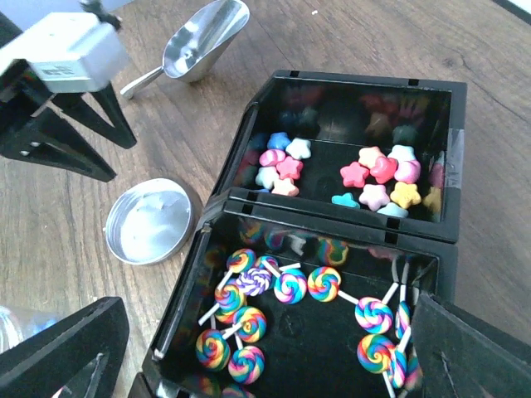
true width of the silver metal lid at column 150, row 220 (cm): 8.9
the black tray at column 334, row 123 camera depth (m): 0.290
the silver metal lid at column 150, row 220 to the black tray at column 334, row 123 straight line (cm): 19.7
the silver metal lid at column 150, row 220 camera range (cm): 31.7
